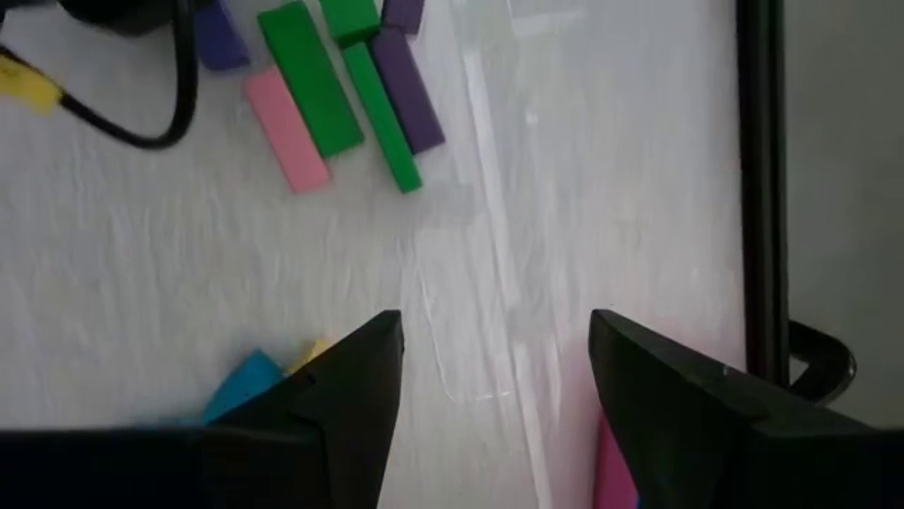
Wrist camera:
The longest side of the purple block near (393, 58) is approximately seven centimetres.
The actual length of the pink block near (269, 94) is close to seven centimetres.
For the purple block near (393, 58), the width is two centimetres.
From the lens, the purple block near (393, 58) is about twenty-eight centimetres away.
